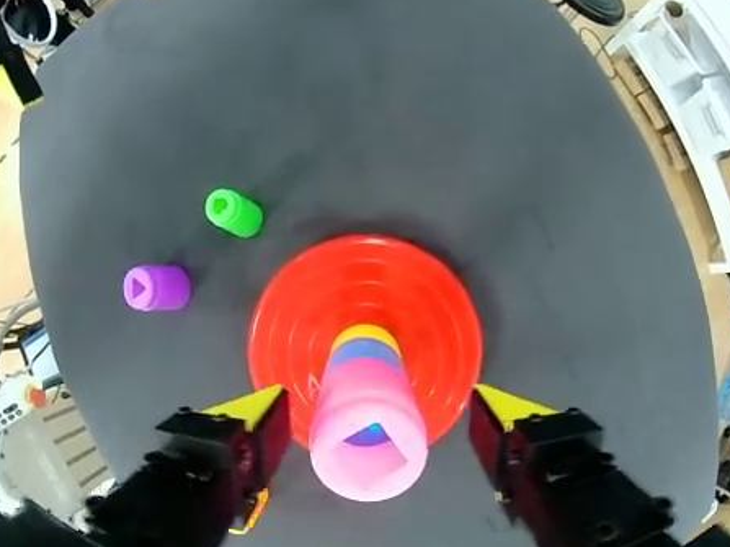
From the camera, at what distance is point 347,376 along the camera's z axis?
0.12 meters

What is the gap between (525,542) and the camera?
24.2 cm

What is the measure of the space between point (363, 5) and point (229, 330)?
0.33 metres

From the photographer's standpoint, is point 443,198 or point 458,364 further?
point 443,198

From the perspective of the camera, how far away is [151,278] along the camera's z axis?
0.21m

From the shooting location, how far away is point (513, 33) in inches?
10.32

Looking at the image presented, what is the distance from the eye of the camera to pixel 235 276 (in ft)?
0.84

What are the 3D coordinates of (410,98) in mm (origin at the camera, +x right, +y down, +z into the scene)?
(36, -146, 261)

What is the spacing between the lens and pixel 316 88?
0.26m

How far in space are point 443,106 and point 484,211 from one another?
96 mm

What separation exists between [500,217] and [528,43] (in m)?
0.20

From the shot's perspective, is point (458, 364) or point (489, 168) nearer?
point (458, 364)

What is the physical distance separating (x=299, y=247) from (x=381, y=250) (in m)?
0.06

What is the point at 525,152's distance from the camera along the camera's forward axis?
25.7 cm

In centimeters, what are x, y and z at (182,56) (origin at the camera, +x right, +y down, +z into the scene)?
(-19.3, -22.0, 26.6)

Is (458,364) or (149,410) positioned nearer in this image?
(458,364)

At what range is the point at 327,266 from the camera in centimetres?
23.5

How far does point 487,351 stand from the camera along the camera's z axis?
0.25 metres

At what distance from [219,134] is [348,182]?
12.4cm

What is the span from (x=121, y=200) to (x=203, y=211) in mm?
99

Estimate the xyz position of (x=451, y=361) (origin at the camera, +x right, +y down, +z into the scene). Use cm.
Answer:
(6.0, 6.2, 23.1)
